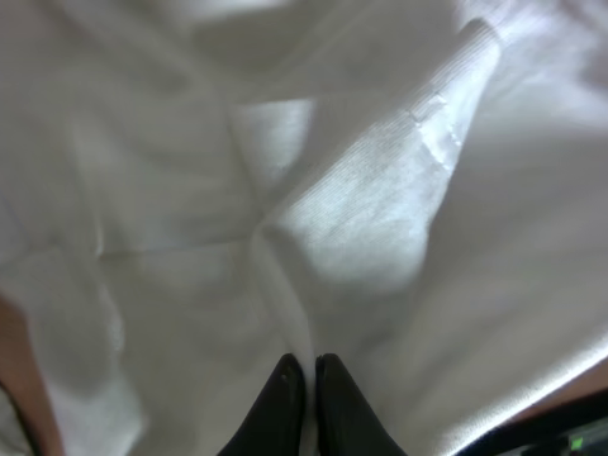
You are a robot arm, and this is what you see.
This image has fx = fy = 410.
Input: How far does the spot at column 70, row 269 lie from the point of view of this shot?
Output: About 16.2 centimeters.
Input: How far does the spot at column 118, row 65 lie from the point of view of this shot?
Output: About 12.5 centimeters.
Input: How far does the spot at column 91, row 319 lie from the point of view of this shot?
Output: About 18.3 centimeters.
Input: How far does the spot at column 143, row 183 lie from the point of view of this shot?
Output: About 14.7 centimeters.
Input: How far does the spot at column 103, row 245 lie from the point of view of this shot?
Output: About 15.8 centimeters.
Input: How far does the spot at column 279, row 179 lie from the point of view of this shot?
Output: About 15.5 centimeters.
